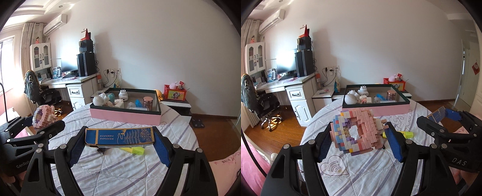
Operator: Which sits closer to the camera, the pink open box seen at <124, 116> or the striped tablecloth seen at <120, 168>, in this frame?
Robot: The striped tablecloth
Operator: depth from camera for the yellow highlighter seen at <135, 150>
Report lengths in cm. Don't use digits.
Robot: Twenty-two centimetres
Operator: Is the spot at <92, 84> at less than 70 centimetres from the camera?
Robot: No
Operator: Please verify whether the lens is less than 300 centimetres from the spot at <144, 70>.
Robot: Yes
